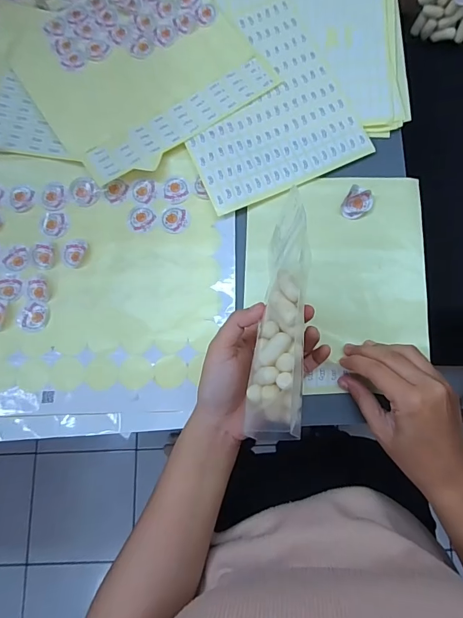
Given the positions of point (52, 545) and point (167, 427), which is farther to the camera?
point (52, 545)

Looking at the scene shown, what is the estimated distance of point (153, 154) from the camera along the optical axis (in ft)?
1.307

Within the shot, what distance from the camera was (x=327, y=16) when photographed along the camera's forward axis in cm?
41.4

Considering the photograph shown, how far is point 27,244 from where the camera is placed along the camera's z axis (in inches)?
16.00

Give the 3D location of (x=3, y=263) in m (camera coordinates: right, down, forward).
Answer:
(-0.210, -0.041, 0.405)

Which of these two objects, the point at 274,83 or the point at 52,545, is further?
the point at 52,545

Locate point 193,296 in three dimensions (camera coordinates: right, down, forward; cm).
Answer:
(-3.2, -1.1, 36.5)

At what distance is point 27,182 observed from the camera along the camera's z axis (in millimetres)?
420

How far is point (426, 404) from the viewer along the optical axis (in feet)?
0.861

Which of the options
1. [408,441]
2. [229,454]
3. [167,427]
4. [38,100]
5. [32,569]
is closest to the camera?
[408,441]

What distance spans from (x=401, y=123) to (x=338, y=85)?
0.075 meters

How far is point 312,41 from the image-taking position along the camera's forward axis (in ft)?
1.349

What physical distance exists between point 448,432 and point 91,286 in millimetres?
327

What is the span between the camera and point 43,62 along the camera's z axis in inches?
17.30

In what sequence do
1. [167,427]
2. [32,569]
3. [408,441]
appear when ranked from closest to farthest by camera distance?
[408,441] < [167,427] < [32,569]

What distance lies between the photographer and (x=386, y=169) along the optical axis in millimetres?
367

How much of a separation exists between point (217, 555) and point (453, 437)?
0.206 m

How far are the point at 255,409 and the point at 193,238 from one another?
18.5 cm

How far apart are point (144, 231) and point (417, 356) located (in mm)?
269

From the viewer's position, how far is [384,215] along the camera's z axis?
35.8 centimetres

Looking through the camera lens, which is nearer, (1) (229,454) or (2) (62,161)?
(1) (229,454)

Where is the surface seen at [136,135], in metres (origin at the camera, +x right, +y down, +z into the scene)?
(-0.088, -0.167, 0.404)

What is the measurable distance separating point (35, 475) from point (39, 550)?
0.715 ft
